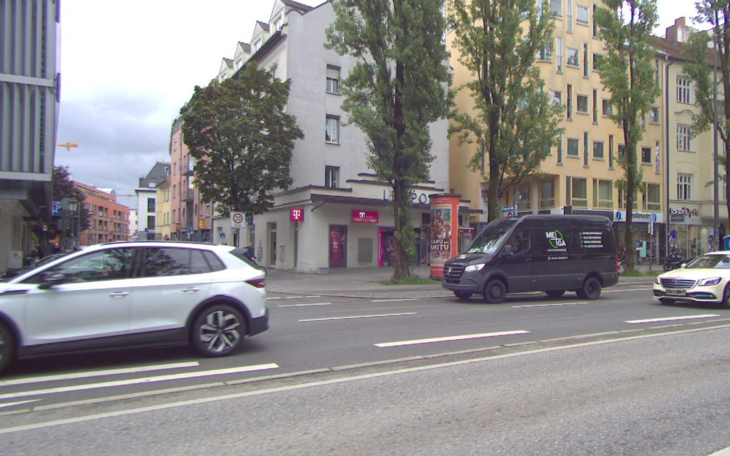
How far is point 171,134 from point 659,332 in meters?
65.3

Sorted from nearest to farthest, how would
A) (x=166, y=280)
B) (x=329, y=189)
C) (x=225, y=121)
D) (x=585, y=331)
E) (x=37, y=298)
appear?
(x=37, y=298) → (x=166, y=280) → (x=585, y=331) → (x=225, y=121) → (x=329, y=189)

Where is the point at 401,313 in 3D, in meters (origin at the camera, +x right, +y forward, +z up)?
(0.84, 10.99, -1.87)

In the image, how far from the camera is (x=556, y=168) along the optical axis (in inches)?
1308

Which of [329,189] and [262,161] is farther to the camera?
[329,189]

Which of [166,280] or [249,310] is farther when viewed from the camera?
[249,310]

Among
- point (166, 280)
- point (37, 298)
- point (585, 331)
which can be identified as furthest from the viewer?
point (585, 331)

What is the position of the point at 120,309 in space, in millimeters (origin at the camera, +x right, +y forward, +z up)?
(-3177, 6261, -1025)

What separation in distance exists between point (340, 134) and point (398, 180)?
12268 mm

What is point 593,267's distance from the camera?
15.5 meters

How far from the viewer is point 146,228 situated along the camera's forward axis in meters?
71.1

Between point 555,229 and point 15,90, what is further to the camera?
point 15,90

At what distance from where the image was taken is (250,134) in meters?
24.0

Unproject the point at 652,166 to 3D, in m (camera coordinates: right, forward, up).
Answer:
(22.21, 36.91, 4.58)

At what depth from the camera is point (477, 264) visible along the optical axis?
1417 cm

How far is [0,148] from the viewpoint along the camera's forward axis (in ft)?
66.8

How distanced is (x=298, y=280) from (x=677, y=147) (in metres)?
40.8

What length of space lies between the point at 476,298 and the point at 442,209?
879cm

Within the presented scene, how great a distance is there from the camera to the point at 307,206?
27.4 meters

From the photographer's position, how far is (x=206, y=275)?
6859mm

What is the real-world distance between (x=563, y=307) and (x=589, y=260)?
3986 millimetres

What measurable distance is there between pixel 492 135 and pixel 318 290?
39.7ft

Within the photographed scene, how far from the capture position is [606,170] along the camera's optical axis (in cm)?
3501
